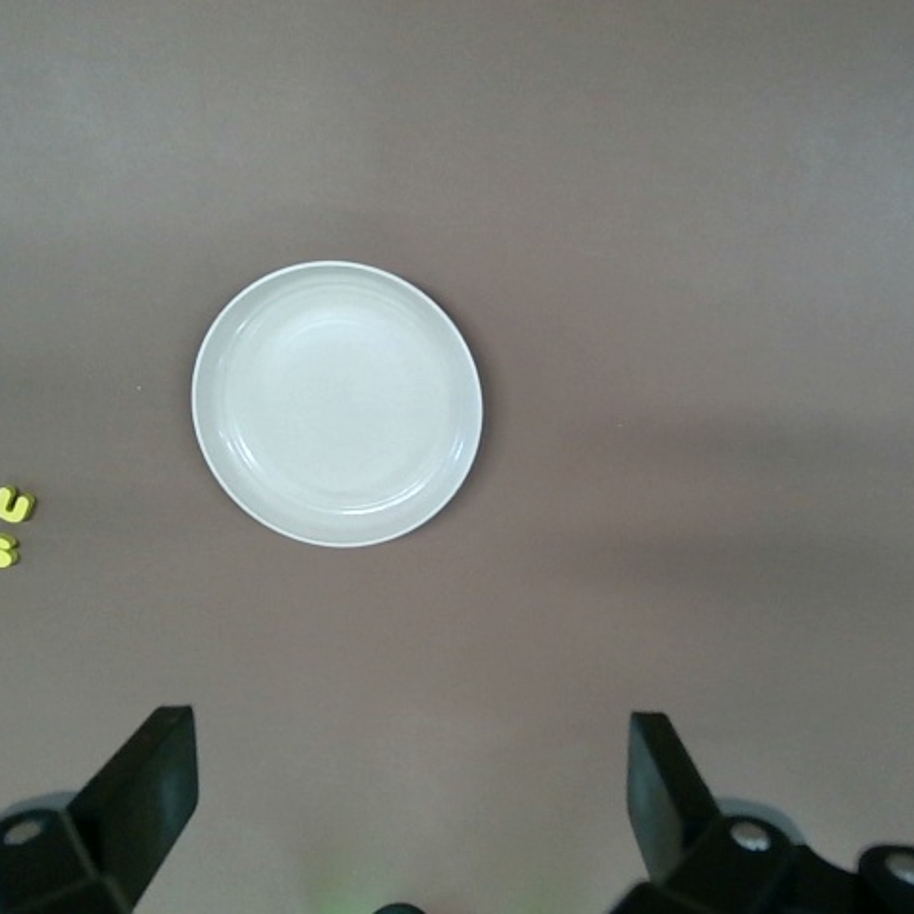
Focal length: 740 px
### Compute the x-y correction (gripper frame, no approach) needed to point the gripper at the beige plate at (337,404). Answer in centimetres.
left by 7.8 cm, up by 5.7 cm

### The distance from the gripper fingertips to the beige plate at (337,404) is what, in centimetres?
38.2 cm

